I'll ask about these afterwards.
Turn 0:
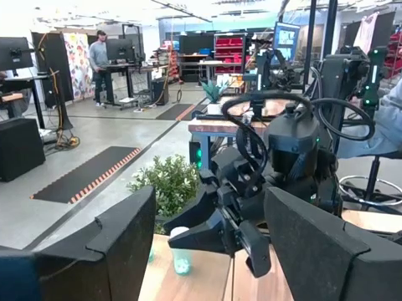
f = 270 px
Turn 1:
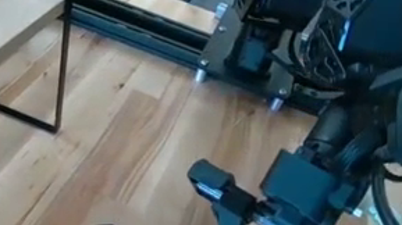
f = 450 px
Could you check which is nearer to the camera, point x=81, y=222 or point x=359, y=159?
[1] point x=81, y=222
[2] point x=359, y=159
2
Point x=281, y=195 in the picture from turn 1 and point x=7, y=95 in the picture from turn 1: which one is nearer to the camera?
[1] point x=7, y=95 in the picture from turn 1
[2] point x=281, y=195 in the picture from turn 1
2
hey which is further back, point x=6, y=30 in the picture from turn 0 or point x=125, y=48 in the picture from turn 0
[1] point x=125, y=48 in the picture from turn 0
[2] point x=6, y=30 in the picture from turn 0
1
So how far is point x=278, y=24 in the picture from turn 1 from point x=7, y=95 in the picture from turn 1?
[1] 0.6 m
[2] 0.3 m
2
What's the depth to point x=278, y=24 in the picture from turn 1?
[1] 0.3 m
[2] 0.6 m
2
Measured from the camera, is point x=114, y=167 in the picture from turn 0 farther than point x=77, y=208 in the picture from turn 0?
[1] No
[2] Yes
2
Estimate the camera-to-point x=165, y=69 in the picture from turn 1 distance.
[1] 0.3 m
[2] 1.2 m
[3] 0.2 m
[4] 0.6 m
4
